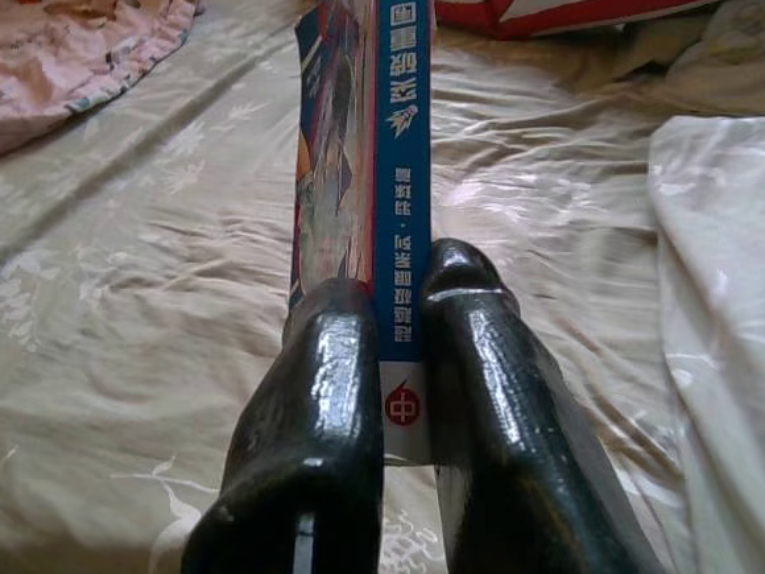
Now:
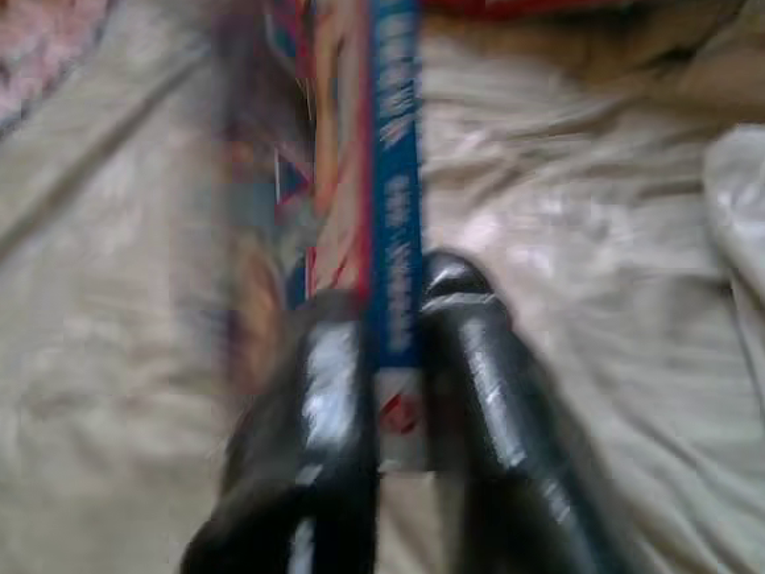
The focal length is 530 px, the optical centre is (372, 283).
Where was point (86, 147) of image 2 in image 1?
[166, 118]
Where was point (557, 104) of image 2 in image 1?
[549, 104]
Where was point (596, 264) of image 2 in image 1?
[555, 219]
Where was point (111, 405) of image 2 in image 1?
[169, 287]
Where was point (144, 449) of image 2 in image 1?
[190, 314]
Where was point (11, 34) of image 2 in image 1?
[117, 37]
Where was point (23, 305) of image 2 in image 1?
[110, 221]
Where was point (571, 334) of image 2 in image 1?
[522, 262]
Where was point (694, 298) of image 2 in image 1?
[628, 246]
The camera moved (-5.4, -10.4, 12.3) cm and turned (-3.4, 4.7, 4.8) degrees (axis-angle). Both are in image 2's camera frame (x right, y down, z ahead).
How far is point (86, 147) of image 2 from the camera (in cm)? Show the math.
Same point in image 1: (166, 118)
Lens distortion: small
Corrected for the turn = (166, 118) rotated by (3.4, -4.7, -4.8) degrees = (94, 97)
Shift in y = 97 − 147 = -50 px
Pixels from centre = 97 − 283 = -186 px
Depth = (focal length × move down − pixels from centre × move ahead) ÷ shift = (530 × (-10.4) − (-186) × 12.3) ÷ (-50) = (-5512 − (-2287.8)) ÷ (-50) = -3224.2 ÷ (-50) = 64.5 cm
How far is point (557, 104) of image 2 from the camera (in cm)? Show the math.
Same point in image 1: (549, 104)
Lens distortion: small
Corrected for the turn = (549, 104) rotated by (3.4, -4.7, -4.8) degrees = (489, 60)
Shift in x = 489 − 557 = -68 px
Pixels from centre = 489 − 372 = 117 px
Depth = (focal length × move right − pixels from centre × move ahead) ÷ shift = (530 × (-5.4) − 117 × 12.3) ÷ (-68) = (-2862 − 1439.1) ÷ (-68) = -4301.1 ÷ (-68) = 63.3 cm
